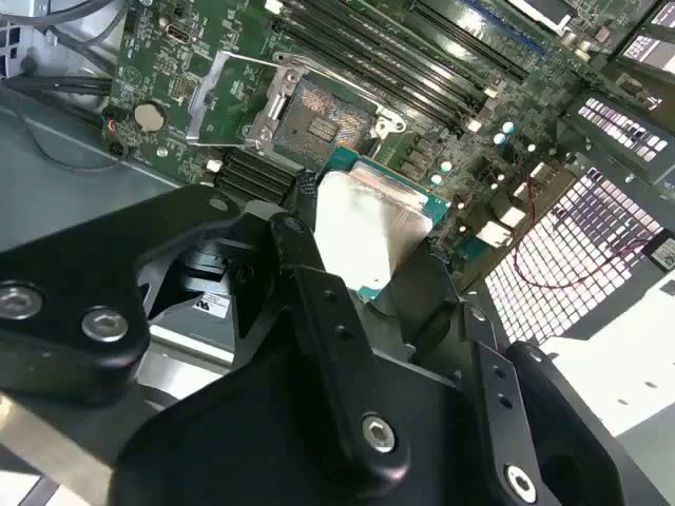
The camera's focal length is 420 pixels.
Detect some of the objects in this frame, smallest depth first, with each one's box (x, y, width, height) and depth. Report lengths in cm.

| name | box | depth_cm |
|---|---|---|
| black cable | [40, 28, 76, 48] | 28.3 |
| green motherboard | [104, 0, 546, 248] | 28.4 |
| black cable | [4, 76, 108, 20] | 29.5 |
| black cable | [21, 90, 82, 40] | 30.7 |

